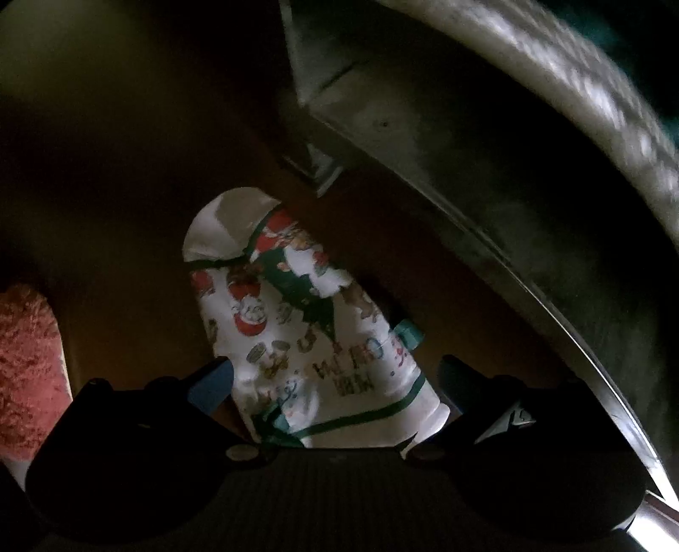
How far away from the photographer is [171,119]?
0.228 metres

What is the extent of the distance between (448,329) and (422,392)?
57mm

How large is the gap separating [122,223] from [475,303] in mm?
296

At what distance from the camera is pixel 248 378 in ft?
0.671

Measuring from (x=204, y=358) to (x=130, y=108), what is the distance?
0.251 meters

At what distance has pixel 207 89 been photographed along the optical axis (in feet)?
0.749

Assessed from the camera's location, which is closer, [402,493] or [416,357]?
[402,493]

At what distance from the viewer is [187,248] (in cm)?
18.4

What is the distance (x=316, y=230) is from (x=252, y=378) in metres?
0.112

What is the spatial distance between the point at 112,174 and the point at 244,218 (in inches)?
6.84

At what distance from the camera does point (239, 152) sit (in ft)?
0.742

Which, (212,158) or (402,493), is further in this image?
(212,158)

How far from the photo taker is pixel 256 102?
0.742 feet

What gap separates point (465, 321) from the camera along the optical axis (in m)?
0.220

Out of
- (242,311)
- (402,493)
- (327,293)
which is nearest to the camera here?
(402,493)

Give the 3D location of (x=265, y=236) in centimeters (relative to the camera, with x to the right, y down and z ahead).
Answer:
(-4.0, -2.6, 17.6)

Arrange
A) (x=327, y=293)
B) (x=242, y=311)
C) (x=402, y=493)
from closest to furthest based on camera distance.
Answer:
(x=402, y=493) → (x=327, y=293) → (x=242, y=311)

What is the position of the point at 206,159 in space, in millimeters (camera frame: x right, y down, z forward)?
(-104, -99, 227)

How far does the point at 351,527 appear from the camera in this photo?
4.2cm

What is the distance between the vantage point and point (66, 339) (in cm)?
22.7

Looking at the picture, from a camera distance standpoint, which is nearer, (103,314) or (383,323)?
(383,323)

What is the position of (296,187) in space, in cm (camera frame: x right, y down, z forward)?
(-2.9, -7.0, 22.4)

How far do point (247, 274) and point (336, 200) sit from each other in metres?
0.081
